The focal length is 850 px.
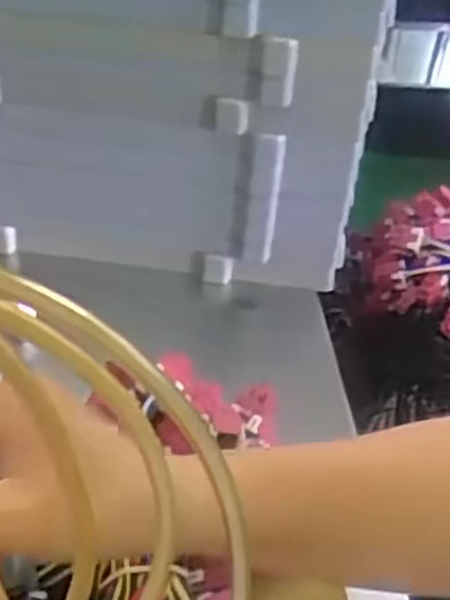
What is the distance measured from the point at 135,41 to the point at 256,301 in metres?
0.253

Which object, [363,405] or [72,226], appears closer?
[72,226]

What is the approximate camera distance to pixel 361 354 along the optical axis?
83.3 cm

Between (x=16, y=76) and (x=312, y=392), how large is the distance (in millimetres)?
392

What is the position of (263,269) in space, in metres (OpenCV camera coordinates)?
(0.034, -0.026, 0.743)

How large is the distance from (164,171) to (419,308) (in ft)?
0.965

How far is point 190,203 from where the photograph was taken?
0.710 m

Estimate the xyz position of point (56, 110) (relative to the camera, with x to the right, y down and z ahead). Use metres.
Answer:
(-0.133, -0.150, 0.674)

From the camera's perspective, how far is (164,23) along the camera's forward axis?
2.016 ft

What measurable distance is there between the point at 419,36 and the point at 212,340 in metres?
1.708

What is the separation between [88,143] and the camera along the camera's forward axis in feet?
2.262

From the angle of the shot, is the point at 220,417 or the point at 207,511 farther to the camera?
the point at 220,417

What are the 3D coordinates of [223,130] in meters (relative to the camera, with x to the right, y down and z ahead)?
(-0.001, -0.132, 0.666)

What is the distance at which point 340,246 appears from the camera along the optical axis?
2.409 ft

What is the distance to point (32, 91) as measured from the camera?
66.8 cm

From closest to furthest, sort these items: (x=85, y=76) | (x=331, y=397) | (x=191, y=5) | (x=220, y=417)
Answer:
(x=220, y=417) → (x=191, y=5) → (x=85, y=76) → (x=331, y=397)

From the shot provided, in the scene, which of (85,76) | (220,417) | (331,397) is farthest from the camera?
(331,397)

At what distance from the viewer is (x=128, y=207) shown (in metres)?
0.726

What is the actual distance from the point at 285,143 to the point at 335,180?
0.051 meters

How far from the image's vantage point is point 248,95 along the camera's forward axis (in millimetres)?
647

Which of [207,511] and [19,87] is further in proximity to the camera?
[19,87]

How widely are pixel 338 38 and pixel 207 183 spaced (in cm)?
15.4

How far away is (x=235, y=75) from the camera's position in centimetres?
63.5
